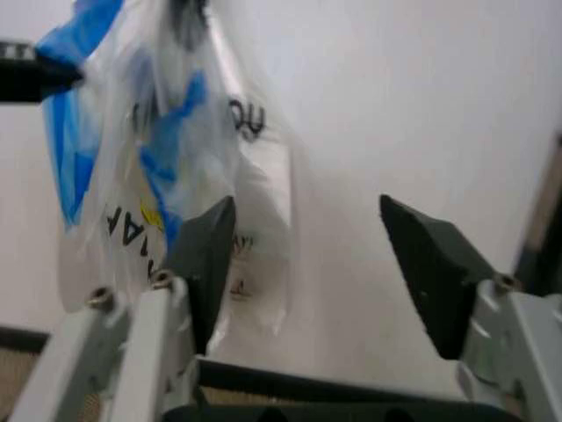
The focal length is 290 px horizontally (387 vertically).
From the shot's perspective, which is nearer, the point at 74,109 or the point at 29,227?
the point at 74,109

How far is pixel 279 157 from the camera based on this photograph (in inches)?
15.49

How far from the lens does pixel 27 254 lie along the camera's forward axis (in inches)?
23.06

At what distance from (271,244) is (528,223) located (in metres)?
0.376

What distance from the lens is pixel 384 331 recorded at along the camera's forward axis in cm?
50.7

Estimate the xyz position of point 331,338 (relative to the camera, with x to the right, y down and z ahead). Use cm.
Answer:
(10.0, 17.5, 52.9)

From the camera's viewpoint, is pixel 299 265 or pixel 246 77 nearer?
pixel 246 77

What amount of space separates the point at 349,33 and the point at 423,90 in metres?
0.115

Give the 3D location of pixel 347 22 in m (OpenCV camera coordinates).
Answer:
(0.091, -0.186, 0.370)

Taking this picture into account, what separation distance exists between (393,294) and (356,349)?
110 millimetres

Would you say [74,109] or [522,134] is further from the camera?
[522,134]

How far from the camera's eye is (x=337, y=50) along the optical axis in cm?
38.2

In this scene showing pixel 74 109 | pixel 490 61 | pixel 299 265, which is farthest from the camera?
pixel 299 265

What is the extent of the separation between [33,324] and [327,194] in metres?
0.705

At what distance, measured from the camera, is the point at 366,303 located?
0.494 m

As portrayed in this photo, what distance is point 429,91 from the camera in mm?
379

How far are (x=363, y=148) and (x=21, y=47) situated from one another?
375 mm

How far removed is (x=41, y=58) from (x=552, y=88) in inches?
21.47

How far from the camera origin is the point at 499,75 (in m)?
0.361

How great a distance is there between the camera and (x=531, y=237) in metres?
0.422

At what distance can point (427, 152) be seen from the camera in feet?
1.323

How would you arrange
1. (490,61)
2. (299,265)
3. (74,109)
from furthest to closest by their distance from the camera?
(299,265) > (490,61) > (74,109)

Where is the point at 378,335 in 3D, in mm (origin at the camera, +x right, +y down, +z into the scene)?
(182, 164, 510)
